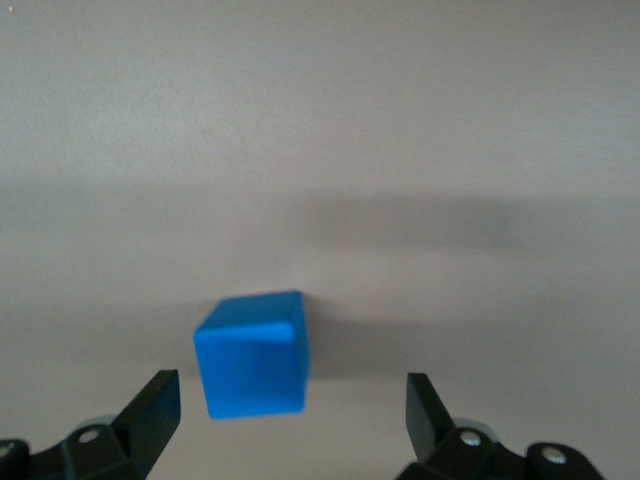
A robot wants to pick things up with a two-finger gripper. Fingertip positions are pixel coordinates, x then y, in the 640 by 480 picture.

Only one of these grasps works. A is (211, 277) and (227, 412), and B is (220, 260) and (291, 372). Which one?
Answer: A

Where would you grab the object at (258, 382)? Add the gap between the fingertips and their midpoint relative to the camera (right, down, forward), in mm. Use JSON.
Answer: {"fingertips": [[247, 268], [269, 416]], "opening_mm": 89, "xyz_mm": [-35, 58, 215]}

